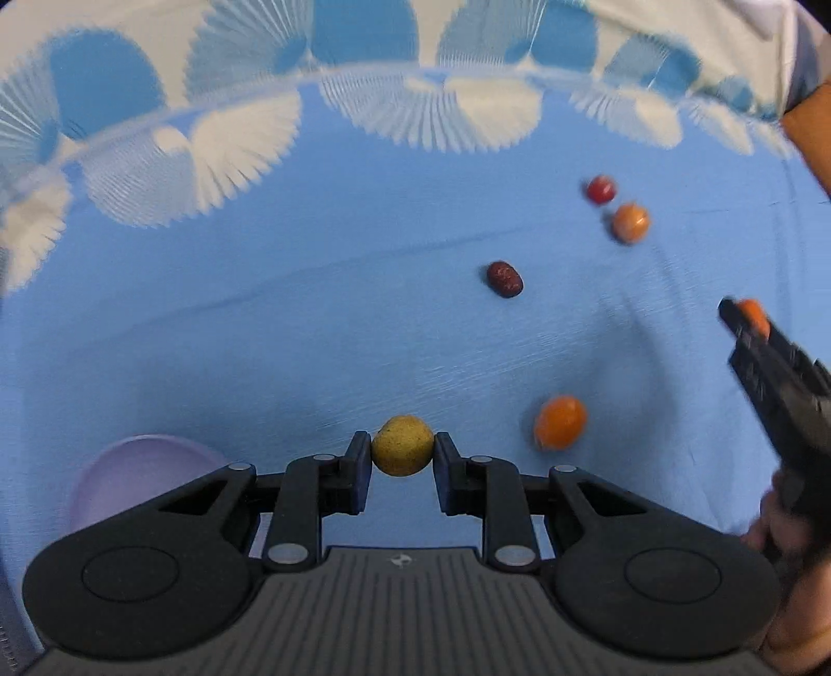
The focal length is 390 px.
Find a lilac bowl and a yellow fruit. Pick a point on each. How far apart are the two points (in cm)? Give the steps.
Lilac bowl: at (135, 480), depth ≈ 22.7 cm
Yellow fruit: at (403, 451), depth ≈ 13.5 cm
Offset across the image ≈ 21.3 cm
Depth offset = 22.7 − 13.5 = 9.2 cm
Straight-line distance = √(offset across the image² + depth offset²) = √(21.3² + 9.2²) = 23.2 cm
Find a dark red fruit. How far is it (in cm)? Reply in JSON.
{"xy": [505, 278], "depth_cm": 30.2}
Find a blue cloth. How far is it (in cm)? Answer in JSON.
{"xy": [311, 337], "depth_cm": 29.0}
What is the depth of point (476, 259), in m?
0.323
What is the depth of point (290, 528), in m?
0.068
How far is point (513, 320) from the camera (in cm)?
30.6
